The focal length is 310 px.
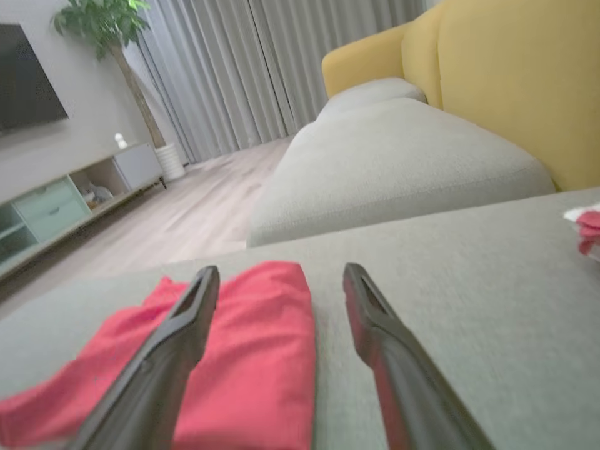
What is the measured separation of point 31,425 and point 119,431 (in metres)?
0.193

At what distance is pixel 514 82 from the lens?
66.4 centimetres

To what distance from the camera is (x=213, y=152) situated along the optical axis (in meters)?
3.810

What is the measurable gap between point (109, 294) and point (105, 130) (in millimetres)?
2961

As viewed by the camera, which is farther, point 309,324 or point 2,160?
point 2,160

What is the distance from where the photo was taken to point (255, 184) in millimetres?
2137

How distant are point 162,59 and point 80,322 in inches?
152.08

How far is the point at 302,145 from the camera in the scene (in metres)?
1.027

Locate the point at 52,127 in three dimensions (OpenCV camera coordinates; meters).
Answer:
(-1.911, -0.758, 2.269)

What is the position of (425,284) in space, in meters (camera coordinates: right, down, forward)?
(0.103, 0.049, 0.256)

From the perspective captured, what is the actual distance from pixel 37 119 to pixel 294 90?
91.15 inches

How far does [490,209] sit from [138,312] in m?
0.378

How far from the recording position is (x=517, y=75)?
2.120 feet

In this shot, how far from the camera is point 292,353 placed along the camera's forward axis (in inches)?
7.36

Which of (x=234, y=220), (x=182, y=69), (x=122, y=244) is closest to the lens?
(x=234, y=220)

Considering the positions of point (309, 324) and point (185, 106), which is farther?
point (185, 106)

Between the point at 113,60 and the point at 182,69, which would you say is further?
the point at 182,69

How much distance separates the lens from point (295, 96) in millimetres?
3397

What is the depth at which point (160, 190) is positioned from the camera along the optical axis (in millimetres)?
2986

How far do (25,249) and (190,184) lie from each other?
1.388 meters

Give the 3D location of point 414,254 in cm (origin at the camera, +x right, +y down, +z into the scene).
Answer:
(10.9, 2.9, 30.3)

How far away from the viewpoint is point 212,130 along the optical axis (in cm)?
369.8

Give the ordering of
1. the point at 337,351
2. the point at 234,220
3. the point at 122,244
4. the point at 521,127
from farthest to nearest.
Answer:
1. the point at 122,244
2. the point at 234,220
3. the point at 521,127
4. the point at 337,351
